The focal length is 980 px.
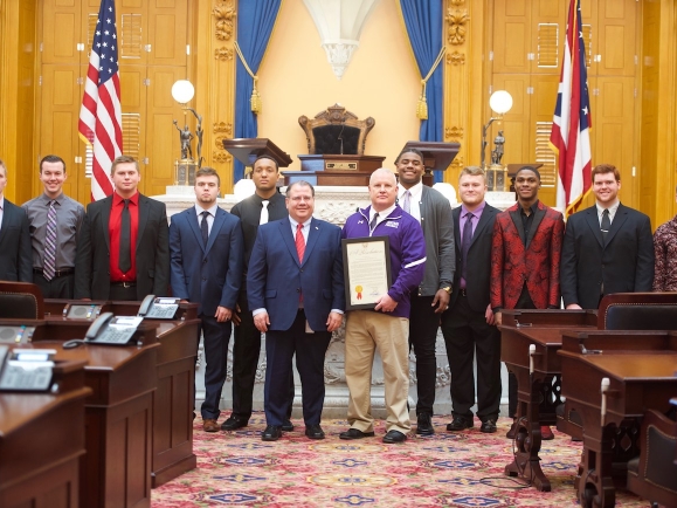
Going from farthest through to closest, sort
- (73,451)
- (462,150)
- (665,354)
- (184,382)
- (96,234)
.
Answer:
(462,150) → (96,234) → (184,382) → (665,354) → (73,451)

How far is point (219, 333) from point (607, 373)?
308 centimetres

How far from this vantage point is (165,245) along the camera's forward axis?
19.4 feet

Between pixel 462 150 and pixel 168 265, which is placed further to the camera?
pixel 462 150

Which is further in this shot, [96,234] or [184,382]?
[96,234]

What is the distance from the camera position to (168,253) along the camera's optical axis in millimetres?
5959

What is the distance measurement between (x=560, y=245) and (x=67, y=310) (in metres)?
2.99

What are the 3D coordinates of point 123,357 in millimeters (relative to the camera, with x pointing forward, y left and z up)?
(3502, 768, -369)

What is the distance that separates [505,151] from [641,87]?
6.55 ft

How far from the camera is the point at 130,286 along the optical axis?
232 inches

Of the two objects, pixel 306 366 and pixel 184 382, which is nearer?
pixel 184 382

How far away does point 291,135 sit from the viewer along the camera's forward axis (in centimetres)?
1257

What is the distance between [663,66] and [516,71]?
182 cm

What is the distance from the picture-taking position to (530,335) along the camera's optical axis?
4675 millimetres

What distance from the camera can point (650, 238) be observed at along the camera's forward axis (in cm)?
598

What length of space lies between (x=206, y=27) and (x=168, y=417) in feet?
28.6

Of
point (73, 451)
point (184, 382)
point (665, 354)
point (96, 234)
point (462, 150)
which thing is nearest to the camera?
point (73, 451)

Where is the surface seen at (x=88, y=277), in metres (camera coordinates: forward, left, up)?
(5.85, 1.49, -0.14)

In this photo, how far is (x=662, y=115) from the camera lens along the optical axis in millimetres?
12244

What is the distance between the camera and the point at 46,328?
4.08 m

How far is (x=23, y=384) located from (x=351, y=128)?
983 centimetres

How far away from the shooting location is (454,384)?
633cm

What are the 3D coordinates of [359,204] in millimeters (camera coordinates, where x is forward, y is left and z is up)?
(7085, -152, 359)
